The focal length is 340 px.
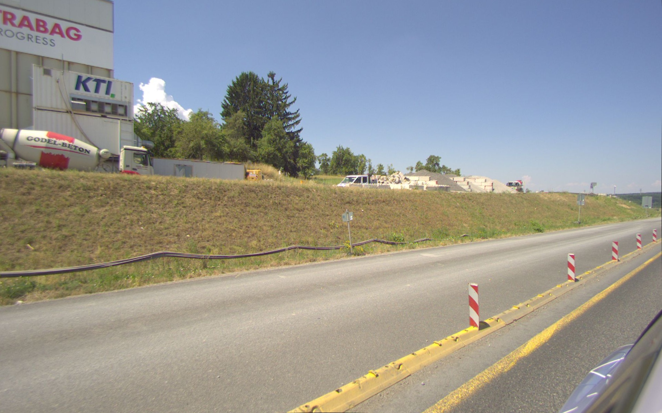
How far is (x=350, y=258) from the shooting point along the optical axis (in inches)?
390

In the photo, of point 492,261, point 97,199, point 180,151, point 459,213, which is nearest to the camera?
point 492,261

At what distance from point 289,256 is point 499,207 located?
24.4 m

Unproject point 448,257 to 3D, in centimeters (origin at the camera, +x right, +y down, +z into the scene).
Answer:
(354, 153, 992)

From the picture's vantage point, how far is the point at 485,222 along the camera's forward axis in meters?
23.1

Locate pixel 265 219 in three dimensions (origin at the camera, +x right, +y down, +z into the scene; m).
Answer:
(-2.37, 0.61, 13.29)

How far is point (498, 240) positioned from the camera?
1455cm

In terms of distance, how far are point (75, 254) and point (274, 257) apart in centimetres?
508

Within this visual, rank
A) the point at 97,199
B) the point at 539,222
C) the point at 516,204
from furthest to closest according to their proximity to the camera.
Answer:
the point at 516,204 → the point at 539,222 → the point at 97,199

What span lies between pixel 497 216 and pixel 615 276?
20.2 m

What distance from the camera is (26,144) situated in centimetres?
2055

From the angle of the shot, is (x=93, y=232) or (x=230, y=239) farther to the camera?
(x=230, y=239)

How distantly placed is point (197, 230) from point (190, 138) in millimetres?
39744

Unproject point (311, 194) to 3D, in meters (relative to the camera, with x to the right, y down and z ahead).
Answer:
(-0.71, -0.39, 16.51)

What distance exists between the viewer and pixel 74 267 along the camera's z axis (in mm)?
8207

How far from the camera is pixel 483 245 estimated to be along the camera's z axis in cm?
1281

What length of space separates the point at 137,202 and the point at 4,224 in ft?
10.5

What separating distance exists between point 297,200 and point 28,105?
2531 cm

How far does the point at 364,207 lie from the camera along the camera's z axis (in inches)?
701

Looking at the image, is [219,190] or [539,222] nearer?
[219,190]

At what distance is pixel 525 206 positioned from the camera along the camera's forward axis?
3168cm

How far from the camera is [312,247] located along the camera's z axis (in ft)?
35.2

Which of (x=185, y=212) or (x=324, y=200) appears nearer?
(x=185, y=212)
